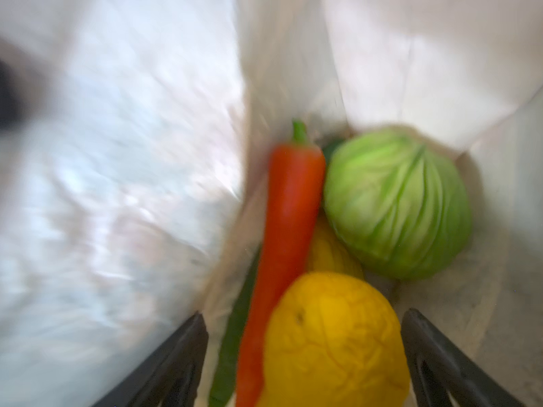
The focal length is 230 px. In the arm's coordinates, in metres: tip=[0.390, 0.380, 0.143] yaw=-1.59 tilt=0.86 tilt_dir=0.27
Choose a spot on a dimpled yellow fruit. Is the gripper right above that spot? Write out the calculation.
Dimpled yellow fruit: at (336, 338)
Going straight down, the gripper lands at: (307, 320)
Error right in the image ≈ 0.012 m
Error up in the image ≈ -0.007 m
Image right, in the arm's axes = (cos(yaw), sin(yaw)) = (cos(-1.59), sin(-1.59)) = (-0.019, -1.000)
Image up, in the arm's axes = (-sin(yaw), cos(yaw)) = (1.000, -0.019)
Move = error right · image right + error up · image up = 0.012 · (-0.019, -1.000) + (-0.007) · (1.000, -0.019) = (-0.007, -0.012) m
Target = tip + move = (0.390, 0.380) + (-0.007, -0.012) = (0.383, 0.368) m
Distance to move = √((-0.007)² + (-0.012)²) = 0.014 m
Lined up (within 0.02 m)? 0.014 < 0.02, so yes
